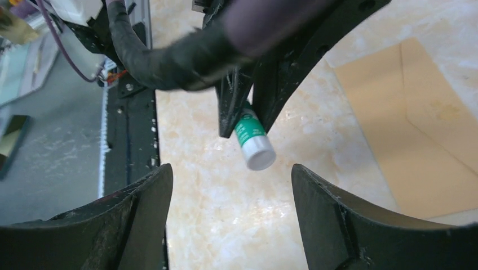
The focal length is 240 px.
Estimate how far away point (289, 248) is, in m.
0.30
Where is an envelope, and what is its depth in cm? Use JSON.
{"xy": [417, 121], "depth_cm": 29.2}
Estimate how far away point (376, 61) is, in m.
0.34
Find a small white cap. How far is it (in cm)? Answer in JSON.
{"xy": [257, 149], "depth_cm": 14.6}
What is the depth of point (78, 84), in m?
0.58
